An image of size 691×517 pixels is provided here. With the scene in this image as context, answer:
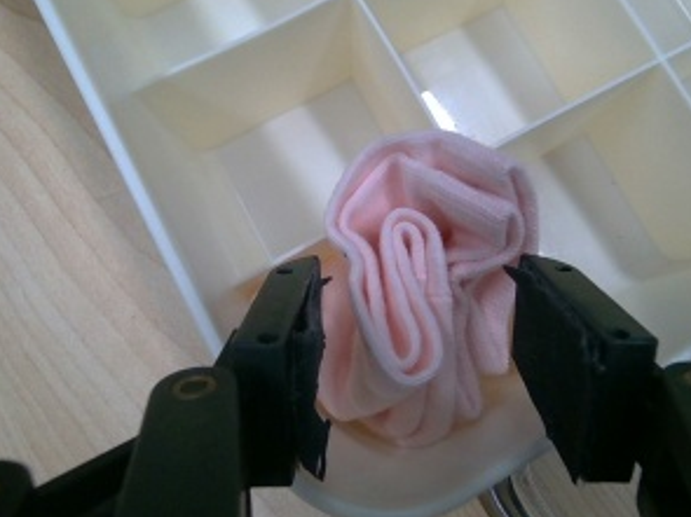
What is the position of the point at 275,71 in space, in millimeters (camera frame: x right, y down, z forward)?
(-21, -57, 155)

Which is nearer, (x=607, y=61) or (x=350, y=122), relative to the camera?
(x=607, y=61)

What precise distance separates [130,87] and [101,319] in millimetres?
82

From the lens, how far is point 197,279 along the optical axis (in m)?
0.102

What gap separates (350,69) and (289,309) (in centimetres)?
12.2

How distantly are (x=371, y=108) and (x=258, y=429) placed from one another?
0.441 feet

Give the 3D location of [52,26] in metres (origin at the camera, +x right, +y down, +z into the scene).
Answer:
(-0.057, -0.045, 0.102)

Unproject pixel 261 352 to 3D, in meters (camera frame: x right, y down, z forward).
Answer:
(-0.011, 0.012, 0.067)

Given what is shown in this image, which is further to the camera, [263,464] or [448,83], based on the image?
[448,83]

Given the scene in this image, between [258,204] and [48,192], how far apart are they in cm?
7.4

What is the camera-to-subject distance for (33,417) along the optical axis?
171mm

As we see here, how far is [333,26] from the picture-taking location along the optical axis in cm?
14.7

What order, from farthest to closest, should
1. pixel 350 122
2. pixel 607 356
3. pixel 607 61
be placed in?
pixel 350 122
pixel 607 61
pixel 607 356

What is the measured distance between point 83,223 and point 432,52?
0.137 meters

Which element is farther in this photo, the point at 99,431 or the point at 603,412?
the point at 99,431

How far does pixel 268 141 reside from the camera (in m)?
0.180

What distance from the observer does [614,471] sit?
0.068m

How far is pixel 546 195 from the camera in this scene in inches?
6.88

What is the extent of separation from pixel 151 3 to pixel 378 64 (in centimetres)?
9.3

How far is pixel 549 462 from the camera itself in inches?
6.34

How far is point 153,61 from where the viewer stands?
18.3 centimetres

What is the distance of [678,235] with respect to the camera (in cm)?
15.7

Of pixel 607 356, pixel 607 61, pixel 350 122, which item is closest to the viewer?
pixel 607 356
